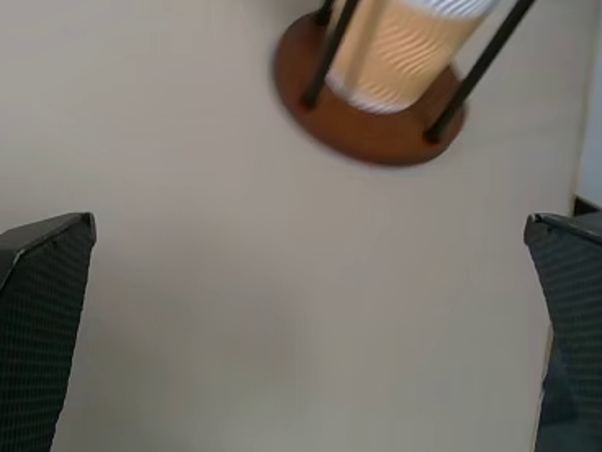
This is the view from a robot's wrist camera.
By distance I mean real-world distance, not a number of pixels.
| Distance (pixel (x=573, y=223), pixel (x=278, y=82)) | 235 millimeters |
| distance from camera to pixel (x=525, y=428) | 271 millimeters |
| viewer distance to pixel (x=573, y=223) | 97 millimeters |
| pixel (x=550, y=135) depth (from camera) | 358 millimeters |
